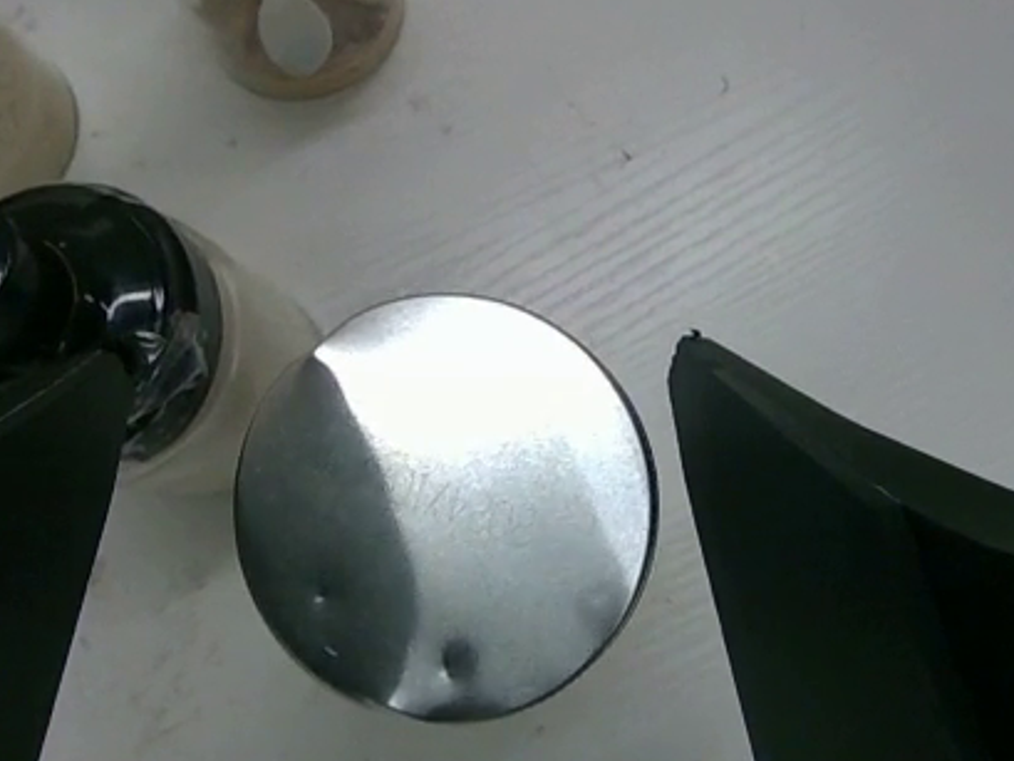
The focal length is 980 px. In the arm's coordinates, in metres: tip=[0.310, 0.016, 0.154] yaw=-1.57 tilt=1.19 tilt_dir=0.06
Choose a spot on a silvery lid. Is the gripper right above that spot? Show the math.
Silvery lid: pixel (449, 474)
Going straight down, the gripper lands at: (395, 368)
Gap right in the picture ≈ 0.010 m
Gap up in the picture ≈ -0.017 m
Picture right, in the arm's axes = (cos(yaw), sin(yaw)) = (cos(-1.57), sin(-1.57)) = (0.001, -1.000)
Picture up, in the arm's axes = (-sin(yaw), cos(yaw)) = (1.000, 0.001)
Move = gap right * picture right + gap up * picture up = 0.010 * (0.001, -1.000) + (-0.017) * (1.000, 0.001) = (-0.017, -0.010) m
Goal = tip + move = (0.310, 0.016) + (-0.017, -0.010) = (0.293, 0.006) m
Distance to move = sqrt((-0.017)^2 + (-0.010)^2) = 0.01972 m
Lined up (within 0.02 m)? 0.01972 < 0.02, so yes
